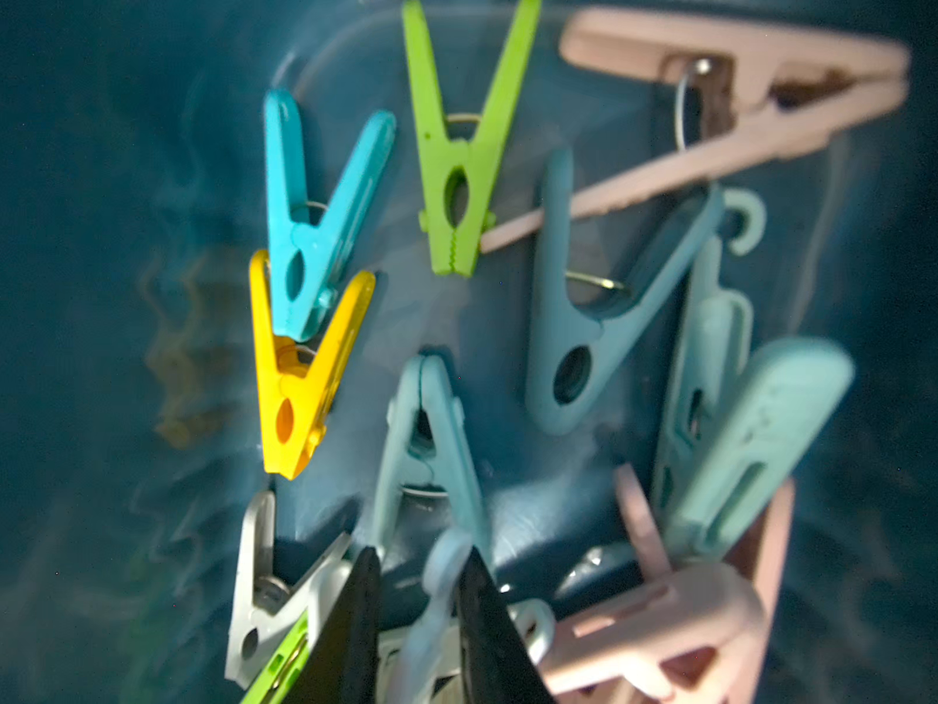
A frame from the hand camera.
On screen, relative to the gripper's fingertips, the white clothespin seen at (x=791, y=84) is higher.
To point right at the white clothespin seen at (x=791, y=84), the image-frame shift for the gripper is up.
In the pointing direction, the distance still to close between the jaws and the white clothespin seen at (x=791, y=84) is 2.4 cm.
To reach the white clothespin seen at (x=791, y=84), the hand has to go right.
